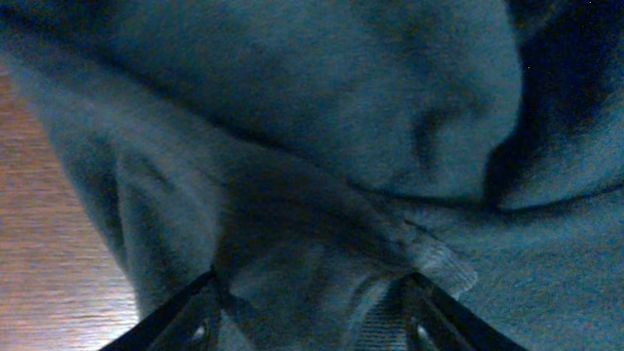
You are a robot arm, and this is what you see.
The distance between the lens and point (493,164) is 0.097 metres.
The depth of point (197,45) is 0.095 metres.
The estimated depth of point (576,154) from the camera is 0.091 metres.
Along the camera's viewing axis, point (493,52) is 0.092 metres out.
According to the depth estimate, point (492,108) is 0.095 metres from the camera.
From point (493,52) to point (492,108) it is 0.016 metres.
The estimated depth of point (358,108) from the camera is 0.096 metres.
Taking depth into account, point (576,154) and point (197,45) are 0.117 metres apart.
